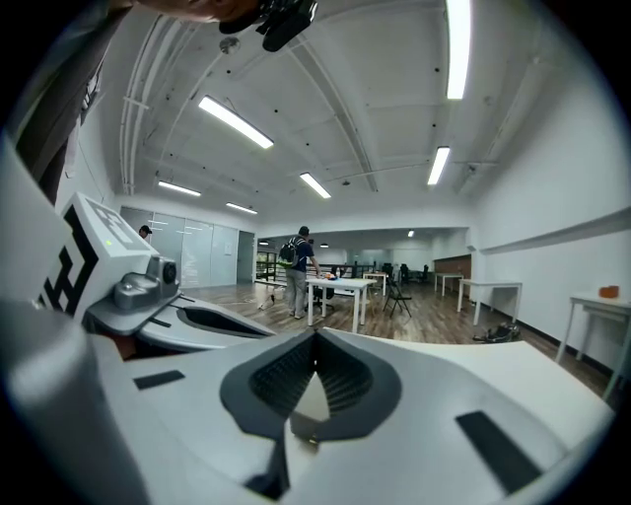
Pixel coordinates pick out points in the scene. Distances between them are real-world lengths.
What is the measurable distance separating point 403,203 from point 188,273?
23.171ft

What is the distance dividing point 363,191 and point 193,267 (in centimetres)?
613.0

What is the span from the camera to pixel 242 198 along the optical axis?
531.6cm

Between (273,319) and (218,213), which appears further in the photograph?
(218,213)

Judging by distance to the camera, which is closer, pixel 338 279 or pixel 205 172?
pixel 338 279

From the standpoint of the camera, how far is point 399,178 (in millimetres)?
3459

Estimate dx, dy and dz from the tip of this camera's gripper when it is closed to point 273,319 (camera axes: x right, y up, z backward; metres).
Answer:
(-0.748, -1.044, -2.338)

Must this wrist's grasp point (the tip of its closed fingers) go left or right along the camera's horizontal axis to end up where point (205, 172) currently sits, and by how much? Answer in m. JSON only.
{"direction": "left", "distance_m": 3.253}

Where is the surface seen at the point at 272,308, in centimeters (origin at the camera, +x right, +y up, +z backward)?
(-93.9, -110.3, -301.1)

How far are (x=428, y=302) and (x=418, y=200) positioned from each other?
2.87 metres

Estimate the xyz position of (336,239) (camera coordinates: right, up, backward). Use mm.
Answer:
(790, 683, -5857)

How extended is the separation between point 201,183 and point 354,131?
16.033 ft

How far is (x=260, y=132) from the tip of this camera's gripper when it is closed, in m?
2.53

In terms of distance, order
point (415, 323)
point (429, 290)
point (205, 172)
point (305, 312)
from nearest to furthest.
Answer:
point (415, 323) → point (305, 312) → point (205, 172) → point (429, 290)

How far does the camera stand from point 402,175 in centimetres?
331.3

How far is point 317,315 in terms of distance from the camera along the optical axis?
2.67 m

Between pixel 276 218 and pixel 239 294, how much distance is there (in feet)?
11.45

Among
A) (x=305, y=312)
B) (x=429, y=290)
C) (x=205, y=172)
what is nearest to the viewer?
(x=305, y=312)

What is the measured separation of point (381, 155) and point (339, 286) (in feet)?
9.82

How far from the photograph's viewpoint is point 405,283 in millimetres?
5498

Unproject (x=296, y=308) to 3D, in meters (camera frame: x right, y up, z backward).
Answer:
(-0.373, -0.944, -2.618)

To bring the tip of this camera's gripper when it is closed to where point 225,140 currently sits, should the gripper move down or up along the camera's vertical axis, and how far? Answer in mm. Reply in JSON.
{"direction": "up", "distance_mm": 2585}

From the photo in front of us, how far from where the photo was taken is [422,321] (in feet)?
7.34

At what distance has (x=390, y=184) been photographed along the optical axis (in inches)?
152.57

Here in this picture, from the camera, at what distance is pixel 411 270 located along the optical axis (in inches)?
205.91

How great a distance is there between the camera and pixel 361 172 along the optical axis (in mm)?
3620
